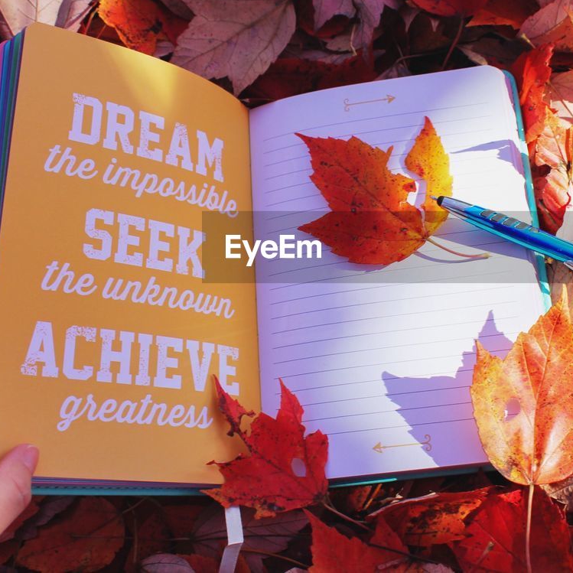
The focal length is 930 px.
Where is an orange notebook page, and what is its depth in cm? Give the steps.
Location: (100, 249)
Edge pixels: (112, 45), (116, 476)
Size in the image = sqrt((116 - 112)^2 + (476 - 45)^2) = 431 px
Actual size ≈ 20.1 cm
Depth = focal length * actual size / size in the image = 930 * 20.1 / 431 = 43.4 cm
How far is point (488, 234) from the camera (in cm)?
46.3
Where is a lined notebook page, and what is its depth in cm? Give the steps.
Location: (404, 307)
Edge pixels: (377, 472), (407, 78)
Size in the image = sqrt((407 - 377)^2 + (472 - 78)^2) = 395 px
Actual size ≈ 19.3 cm
Depth = focal length * actual size / size in the image = 930 * 19.3 / 395 = 45.4 cm
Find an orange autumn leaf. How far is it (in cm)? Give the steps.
Location: (542, 402)
Edge pixels: (522, 484), (563, 310)
Size in the image = sqrt((563 - 522)^2 + (484 - 310)^2) = 179 px
Actual size ≈ 8.0 cm
Depth = focal length * actual size / size in the image = 930 * 8.0 / 179 = 41.6 cm
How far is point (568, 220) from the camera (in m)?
0.46
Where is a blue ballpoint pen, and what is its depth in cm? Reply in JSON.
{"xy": [566, 254], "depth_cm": 44.3}
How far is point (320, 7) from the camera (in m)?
0.52
